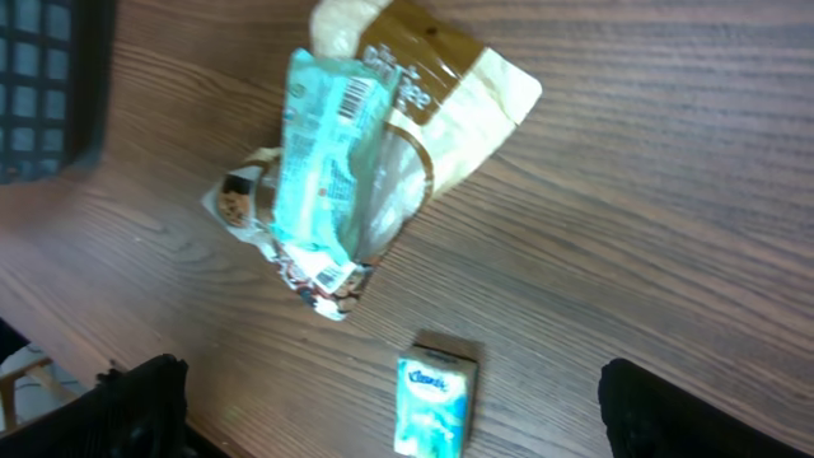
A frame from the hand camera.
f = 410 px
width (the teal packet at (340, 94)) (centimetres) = 6
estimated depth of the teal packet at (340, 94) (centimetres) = 25
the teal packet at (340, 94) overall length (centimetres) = 13
